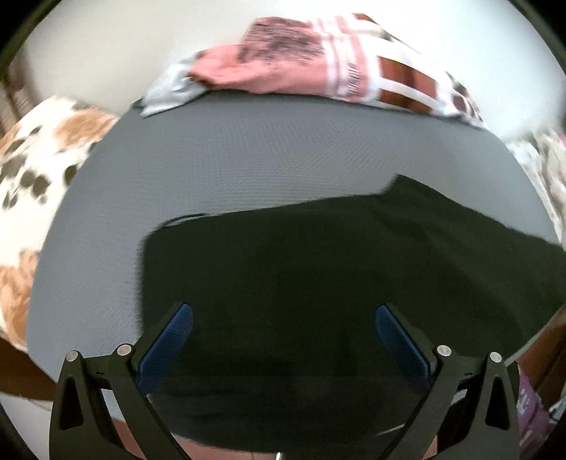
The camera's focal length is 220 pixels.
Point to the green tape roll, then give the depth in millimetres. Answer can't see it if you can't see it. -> can't see it
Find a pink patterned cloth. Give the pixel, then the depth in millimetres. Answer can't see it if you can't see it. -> <300, 59>, 282 mm
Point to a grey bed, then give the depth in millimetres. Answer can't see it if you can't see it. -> <248, 159>, 257 mm
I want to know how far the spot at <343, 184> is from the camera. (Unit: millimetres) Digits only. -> 236
